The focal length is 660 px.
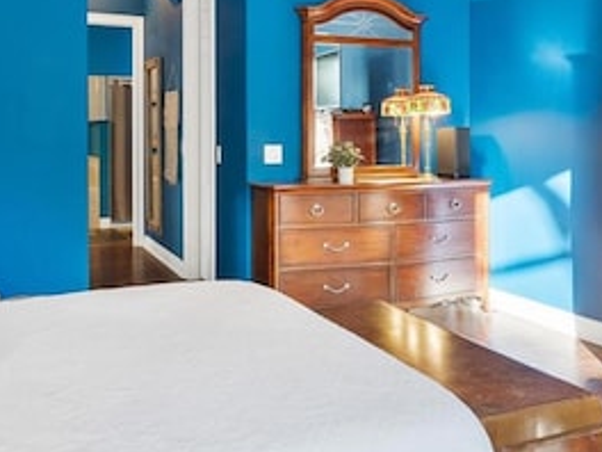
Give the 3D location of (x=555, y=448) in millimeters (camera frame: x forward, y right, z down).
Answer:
(1514, 567, 484)

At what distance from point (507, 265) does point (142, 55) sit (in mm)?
4361

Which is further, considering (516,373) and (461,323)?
(461,323)

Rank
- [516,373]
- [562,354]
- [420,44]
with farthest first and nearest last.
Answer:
[420,44]
[562,354]
[516,373]

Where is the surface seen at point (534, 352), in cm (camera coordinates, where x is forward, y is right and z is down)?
(365, 128, 67)

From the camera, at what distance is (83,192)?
383 centimetres

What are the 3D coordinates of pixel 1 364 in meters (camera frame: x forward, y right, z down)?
(1.60, -0.67, 0.30)

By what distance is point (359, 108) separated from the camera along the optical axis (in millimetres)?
4301

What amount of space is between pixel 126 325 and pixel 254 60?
99.9 inches

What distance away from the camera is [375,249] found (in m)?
3.98

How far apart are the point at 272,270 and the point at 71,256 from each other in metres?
1.12

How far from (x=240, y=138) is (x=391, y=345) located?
2568mm

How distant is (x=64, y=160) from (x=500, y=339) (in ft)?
8.77

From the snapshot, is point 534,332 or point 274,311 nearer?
point 274,311

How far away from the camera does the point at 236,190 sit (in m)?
4.36

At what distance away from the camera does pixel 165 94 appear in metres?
6.00

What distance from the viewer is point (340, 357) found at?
5.21 feet

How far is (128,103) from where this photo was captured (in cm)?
843

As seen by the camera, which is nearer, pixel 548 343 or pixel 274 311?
pixel 274 311

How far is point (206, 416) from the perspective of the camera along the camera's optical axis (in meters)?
1.28

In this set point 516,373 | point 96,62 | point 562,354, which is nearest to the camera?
point 516,373

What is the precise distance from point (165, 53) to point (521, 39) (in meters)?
3.26

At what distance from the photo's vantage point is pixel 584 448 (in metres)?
1.54
